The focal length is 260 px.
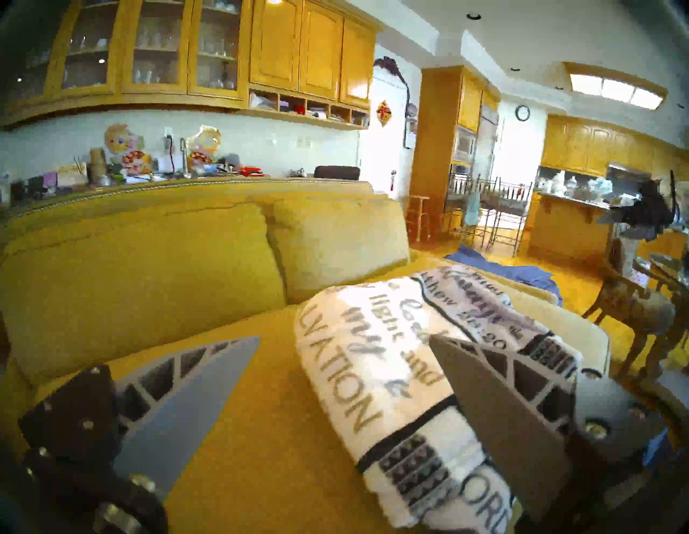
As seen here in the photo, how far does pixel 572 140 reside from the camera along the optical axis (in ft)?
12.235

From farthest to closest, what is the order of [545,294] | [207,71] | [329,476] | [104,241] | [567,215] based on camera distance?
1. [567,215]
2. [207,71]
3. [545,294]
4. [104,241]
5. [329,476]

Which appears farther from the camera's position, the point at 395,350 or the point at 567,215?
the point at 567,215

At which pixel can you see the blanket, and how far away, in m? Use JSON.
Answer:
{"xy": [391, 372], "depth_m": 0.294}

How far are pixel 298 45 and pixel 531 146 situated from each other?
14.414ft

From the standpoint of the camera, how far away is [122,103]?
4.054 ft

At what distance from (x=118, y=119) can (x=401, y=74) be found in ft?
10.437

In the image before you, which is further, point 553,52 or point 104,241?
point 553,52

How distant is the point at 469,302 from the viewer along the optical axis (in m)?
0.423

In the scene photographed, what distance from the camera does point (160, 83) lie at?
53.72 inches

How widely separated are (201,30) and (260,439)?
7.514ft

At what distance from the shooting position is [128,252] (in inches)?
18.41

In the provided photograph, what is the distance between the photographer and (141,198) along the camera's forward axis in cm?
63.4

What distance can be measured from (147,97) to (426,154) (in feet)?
11.171

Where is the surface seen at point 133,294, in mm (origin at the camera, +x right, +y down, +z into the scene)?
(-412, 52, 460)

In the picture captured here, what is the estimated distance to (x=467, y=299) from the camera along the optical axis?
428 mm

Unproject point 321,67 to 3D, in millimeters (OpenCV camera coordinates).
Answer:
(-196, -1718, 2055)

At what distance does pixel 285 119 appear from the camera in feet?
7.312
